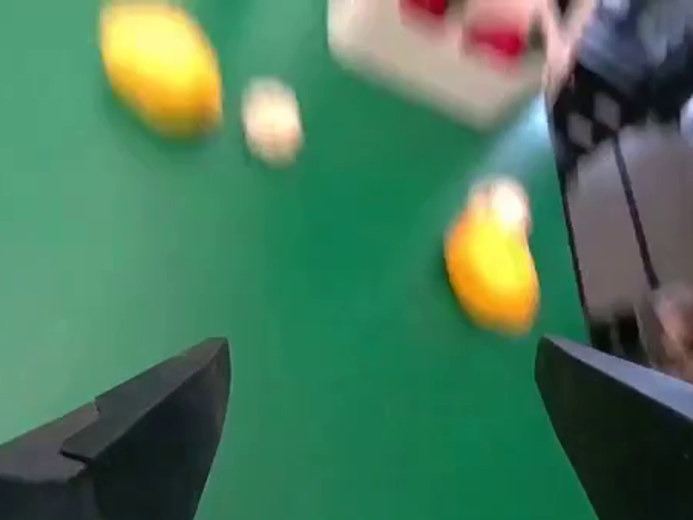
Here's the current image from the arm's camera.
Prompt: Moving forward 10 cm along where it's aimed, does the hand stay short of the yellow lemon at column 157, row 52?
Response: Yes

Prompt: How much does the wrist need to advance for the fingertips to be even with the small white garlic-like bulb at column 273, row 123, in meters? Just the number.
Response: 0.226

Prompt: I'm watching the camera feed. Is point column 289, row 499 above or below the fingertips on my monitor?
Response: Below

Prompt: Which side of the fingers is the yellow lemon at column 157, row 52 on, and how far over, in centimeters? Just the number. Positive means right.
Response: -10.7

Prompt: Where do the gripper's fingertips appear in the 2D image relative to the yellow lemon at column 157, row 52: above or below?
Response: Below

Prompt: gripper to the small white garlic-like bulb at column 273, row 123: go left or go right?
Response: left

